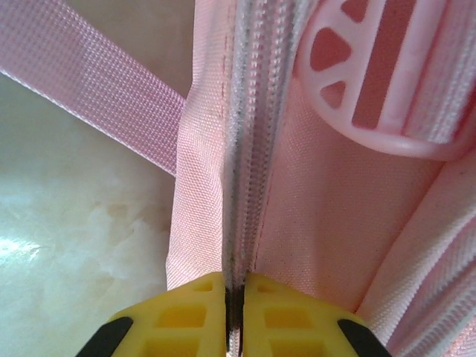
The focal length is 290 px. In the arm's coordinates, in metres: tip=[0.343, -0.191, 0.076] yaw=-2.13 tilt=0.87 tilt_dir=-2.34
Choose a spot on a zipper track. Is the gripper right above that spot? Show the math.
Zipper track: at (268, 26)
Where the gripper would land: (129, 206)
Offset right in the picture ≈ 0.009 m
Offset up in the picture ≈ 0.074 m
Picture right, in the arm's axes = (cos(yaw), sin(yaw)) = (cos(-2.13), sin(-2.13)) = (-0.531, -0.848)
Picture up, in the arm's axes = (-sin(yaw), cos(yaw)) = (0.848, -0.531)
Move = offset right × picture right + offset up × picture up = 0.009 × (-0.531, -0.848) + 0.074 × (0.848, -0.531) = (0.058, -0.047) m
Goal = tip + move = (0.343, -0.191) + (0.058, -0.047) = (0.401, -0.238) m
Length of the move = √(0.058² + (-0.047)²) = 0.075 m
Lined up (within 0.02 m)? 0.075 ≥ 0.02, so no
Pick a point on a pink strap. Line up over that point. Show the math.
Pink strap: at (53, 53)
Where the gripper would land: (129, 206)
Offset right in the picture ≈ -0.011 m
Offset up in the picture ≈ 0.064 m
Picture right, in the arm's axes = (cos(yaw), sin(yaw)) = (cos(-2.13), sin(-2.13)) = (-0.531, -0.848)
Picture up, in the arm's axes = (-sin(yaw), cos(yaw)) = (0.848, -0.531)
Move = offset right × picture right + offset up × picture up = -0.011 × (-0.531, -0.848) + 0.064 × (0.848, -0.531) = (0.060, -0.025) m
Goal = tip + move = (0.343, -0.191) + (0.060, -0.025) = (0.403, -0.216) m
Length of the move = √(0.060² + (-0.025)²) = 0.065 m
Already lined up (within 0.02 m)? 0.065 ≥ 0.02, so no
